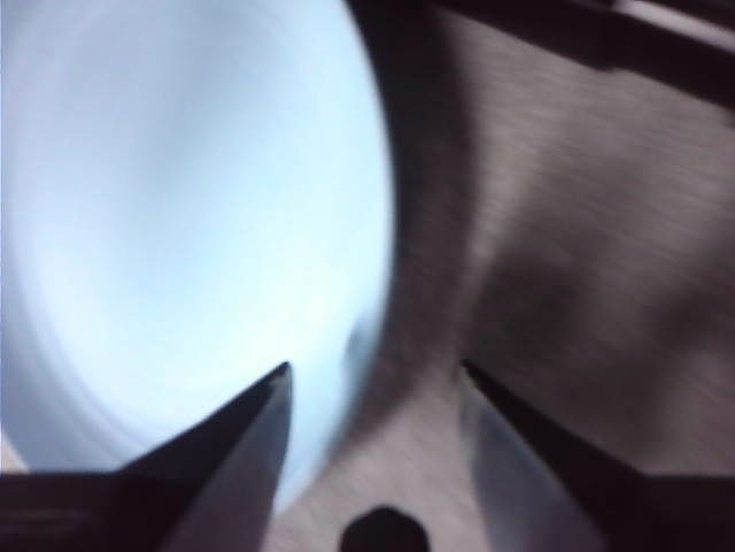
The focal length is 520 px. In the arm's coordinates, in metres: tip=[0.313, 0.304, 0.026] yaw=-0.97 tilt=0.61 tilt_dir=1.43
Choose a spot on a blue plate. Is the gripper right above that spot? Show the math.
Blue plate: pixel (184, 208)
Where the gripper would land: (392, 369)
Gap right in the image ≈ -0.072 m
Gap up in the image ≈ 0.047 m
Image right, in the arm's axes = (cos(yaw), sin(yaw)) = (cos(-0.97), sin(-0.97)) = (0.565, -0.825)
Image up, in the arm's axes = (-sin(yaw), cos(yaw)) = (0.825, 0.565)
Move = gap right * image right + gap up * image up = -0.072 * (0.565, -0.825) + 0.047 * (0.825, 0.565) = (-0.002, 0.086) m
Goal = tip + move = (0.313, 0.304) + (-0.002, 0.086) = (0.311, 0.390) m
Length of the move = sqrt((-0.002)^2 + 0.086^2) = 0.086 m
Lined up (within 0.02 m)? 0.086 >= 0.02, so no
